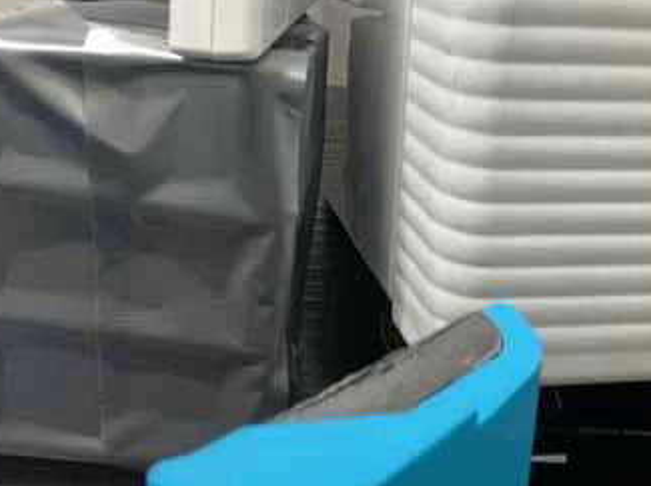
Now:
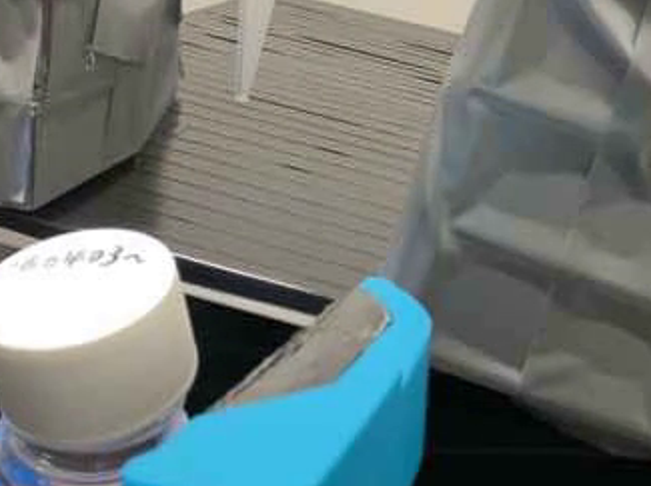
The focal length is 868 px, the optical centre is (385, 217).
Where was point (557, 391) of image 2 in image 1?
[139, 447]
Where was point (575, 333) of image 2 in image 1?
[137, 389]
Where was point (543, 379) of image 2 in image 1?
[122, 440]
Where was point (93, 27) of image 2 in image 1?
out of view
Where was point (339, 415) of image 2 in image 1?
on the gripper
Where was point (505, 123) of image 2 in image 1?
out of view
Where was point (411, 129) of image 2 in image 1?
hidden
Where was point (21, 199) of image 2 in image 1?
out of view
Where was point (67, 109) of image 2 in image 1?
out of view
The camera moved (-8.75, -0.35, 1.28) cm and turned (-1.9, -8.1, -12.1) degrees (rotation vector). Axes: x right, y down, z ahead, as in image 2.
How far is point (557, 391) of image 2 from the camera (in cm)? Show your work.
In image 1: (139, 447)
Lens distortion: small
Corrected for the turn = (139, 447) rotated by (1.9, 8.1, 12.1) degrees = (230, 368)
Parallax in x = 230 - 557 = -327 px
Pixels from centre = 230 - 385 = -155 px
Depth = (focal length * move right - pixels from centre * move ahead) / parallax = (868 * (-8.75) - (-155) * 1.28) / (-327) = (-7595 - (-198.4)) / (-327) = -7396.6 / (-327) = 22.6 cm
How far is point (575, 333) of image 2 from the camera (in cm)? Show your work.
In image 1: (137, 389)
Lens distortion: small
Corrected for the turn = (137, 389) rotated by (1.9, 8.1, 12.1) degrees = (239, 313)
Parallax in x = 239 - 575 = -336 px
Pixels from centre = 239 - 385 = -146 px
Depth = (focal length * move right - pixels from centre * move ahead) / parallax = (868 * (-8.75) - (-146) * 1.28) / (-336) = (-7595 - (-186.88)) / (-336) = -7408.12 / (-336) = 22.0 cm
